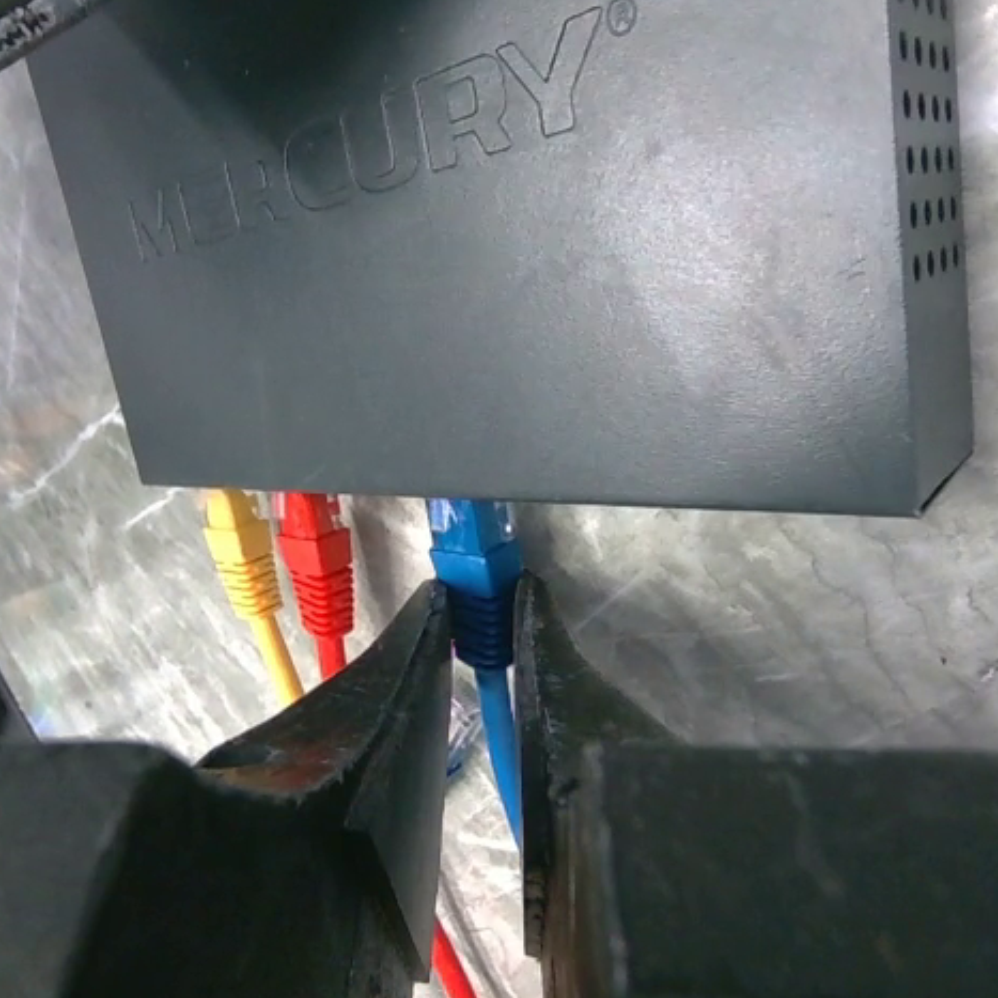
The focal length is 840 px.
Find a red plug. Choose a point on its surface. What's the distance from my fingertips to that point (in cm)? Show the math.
Where the fingertips would meet: at (483, 593), depth ~ 14.9 cm
Red plug: at (315, 541), depth ~ 16.3 cm
Forward = object depth - fingertip depth = 16.3 - 14.9 = 1.4 cm
Right of the fingertips ~ -3.3 cm
Down from the fingertips ~ -0.8 cm
Total distance = sqrt(forward**2 + right**2 + down**2) = sqrt(1.4**2 + (-3.3)**2 + (-0.8)**2) = 3.7 cm
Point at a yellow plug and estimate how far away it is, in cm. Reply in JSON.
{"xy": [238, 537], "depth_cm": 18.0}
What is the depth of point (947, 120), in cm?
8.7
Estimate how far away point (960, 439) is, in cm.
9.5
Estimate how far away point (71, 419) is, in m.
0.257
